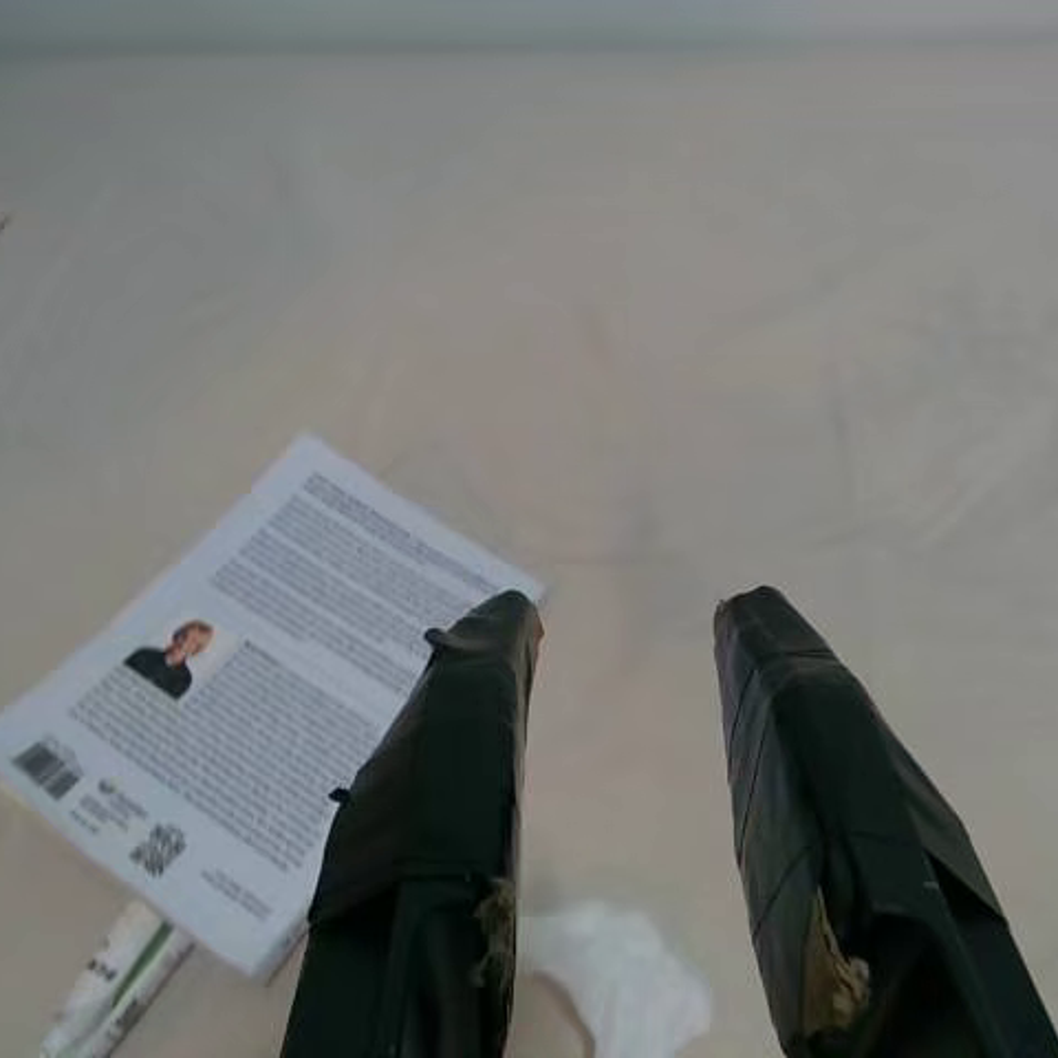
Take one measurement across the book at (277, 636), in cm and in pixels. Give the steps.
Real size ≈ 20.0 cm
Edges: (110, 874), (385, 485)
Apparent size = √((385 - 110)² + (874 - 485)²) = 476 px
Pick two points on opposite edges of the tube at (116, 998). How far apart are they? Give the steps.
Real size ≈ 2.6 cm
Edges: (81, 972), (139, 1015)
Apparent size = √((139 - 81)² + (1015 - 972)²) = 72 px
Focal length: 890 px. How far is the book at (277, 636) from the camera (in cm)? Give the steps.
Distance = focal length · real size / apparent size = 890 · 20.0 / 476 = 37.4 cm
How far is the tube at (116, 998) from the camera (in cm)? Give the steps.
Distance = focal length · real size / apparent size = 890 · 2.6 / 72 = 32.1 cm
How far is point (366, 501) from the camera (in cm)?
42.8
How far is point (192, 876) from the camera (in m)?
0.32
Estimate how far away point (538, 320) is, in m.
0.55
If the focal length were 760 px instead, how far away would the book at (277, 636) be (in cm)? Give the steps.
Distance = focal length · real size / apparent size = 760 · 20.0 / 476 = 31.9 cm
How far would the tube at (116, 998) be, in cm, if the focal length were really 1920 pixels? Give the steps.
Distance = focal length · real size / apparent size = 1920 · 2.6 / 72 = 69.3 cm
